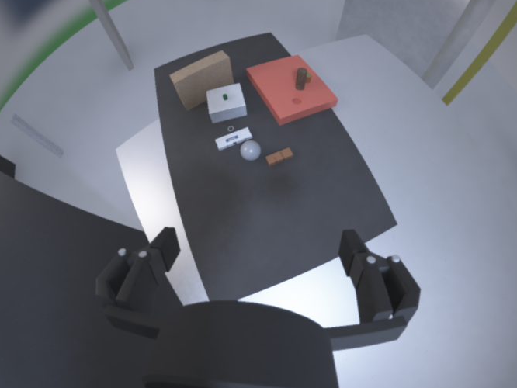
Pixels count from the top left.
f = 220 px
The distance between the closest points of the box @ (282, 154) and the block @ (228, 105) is 12.2 centimeters.
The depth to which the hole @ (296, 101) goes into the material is 0.8 centimeters.
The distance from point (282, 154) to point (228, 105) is 16.1 centimeters.
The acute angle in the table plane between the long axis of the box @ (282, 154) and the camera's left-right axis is 24 deg.
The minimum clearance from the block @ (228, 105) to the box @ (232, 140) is 4.1 centimeters.
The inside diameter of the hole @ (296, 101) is 2.0 centimeters.
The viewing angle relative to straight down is 18 deg.
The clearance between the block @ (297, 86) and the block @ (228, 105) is 3.8 centimeters.
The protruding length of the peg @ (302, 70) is 5.4 centimeters.
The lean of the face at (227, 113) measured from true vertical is 1 deg.
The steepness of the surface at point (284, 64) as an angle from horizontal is 0 deg.
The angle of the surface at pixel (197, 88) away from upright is 0 deg.
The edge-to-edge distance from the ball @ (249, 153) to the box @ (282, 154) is 1.1 centimeters.
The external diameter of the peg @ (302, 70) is 2.2 centimeters.
